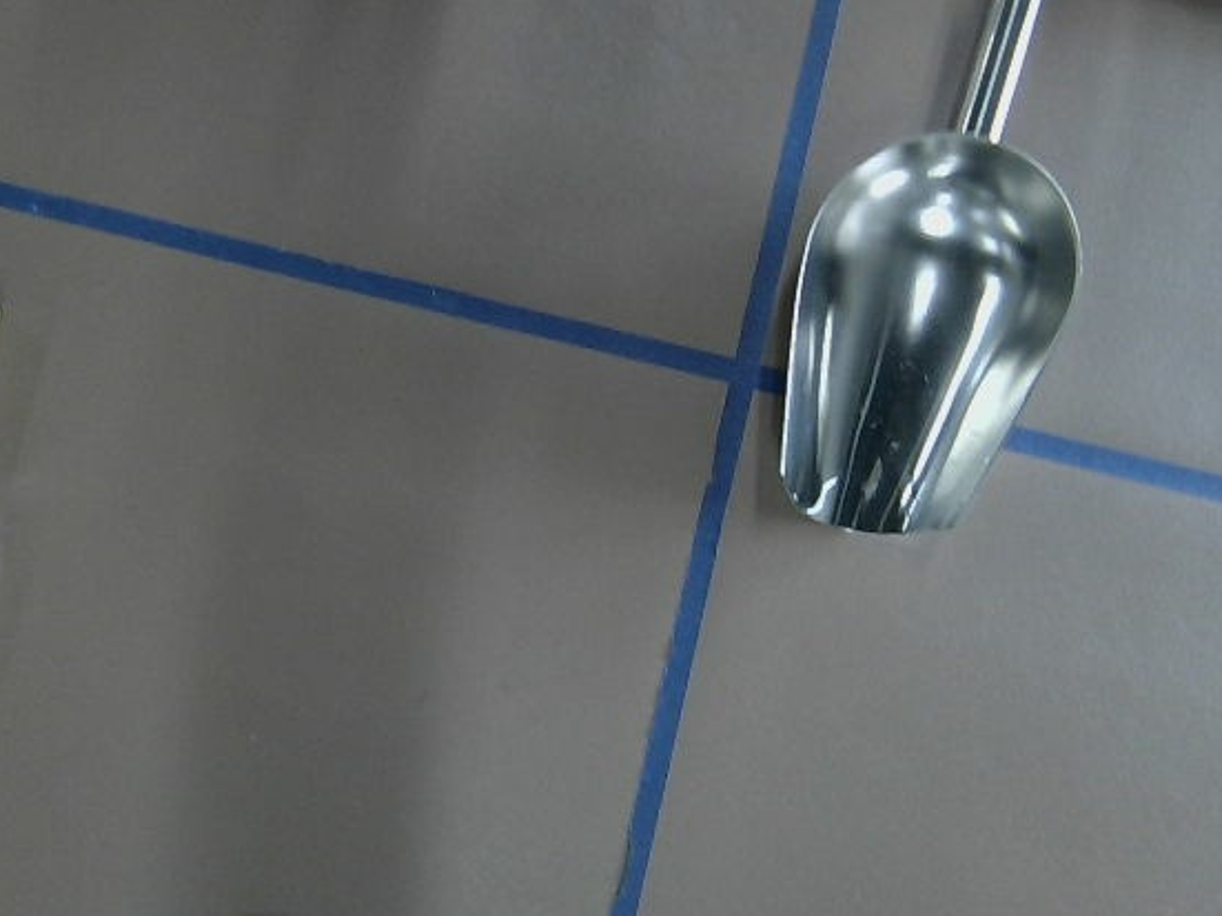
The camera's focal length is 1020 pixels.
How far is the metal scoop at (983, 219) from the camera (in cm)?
35.1
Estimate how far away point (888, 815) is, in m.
0.388
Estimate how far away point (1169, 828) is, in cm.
38.9
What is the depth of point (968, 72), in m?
0.379
